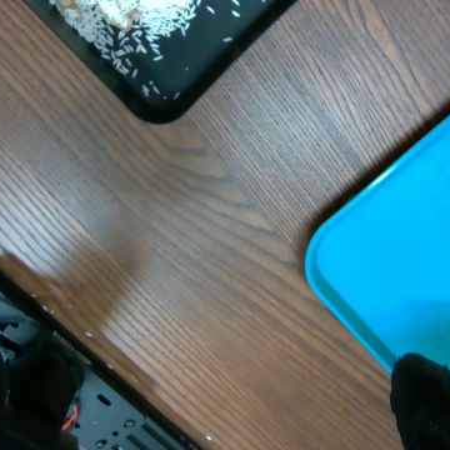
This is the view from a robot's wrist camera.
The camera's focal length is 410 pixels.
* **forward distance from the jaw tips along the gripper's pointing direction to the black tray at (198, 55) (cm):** 25.6
